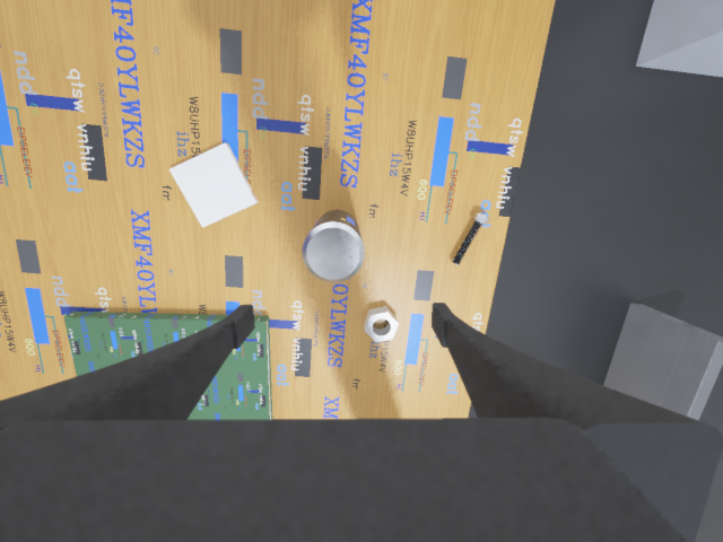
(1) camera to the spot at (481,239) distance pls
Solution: About 41.0 centimetres
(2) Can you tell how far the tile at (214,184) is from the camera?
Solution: About 36.9 centimetres
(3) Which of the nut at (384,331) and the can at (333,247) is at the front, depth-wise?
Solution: The can
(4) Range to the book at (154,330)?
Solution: About 40.4 centimetres
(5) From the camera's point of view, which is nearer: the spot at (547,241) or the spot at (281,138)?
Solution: The spot at (281,138)
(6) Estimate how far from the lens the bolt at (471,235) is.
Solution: About 39.5 centimetres
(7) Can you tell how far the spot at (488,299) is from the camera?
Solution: About 43.3 centimetres
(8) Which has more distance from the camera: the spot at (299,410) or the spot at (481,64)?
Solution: The spot at (299,410)
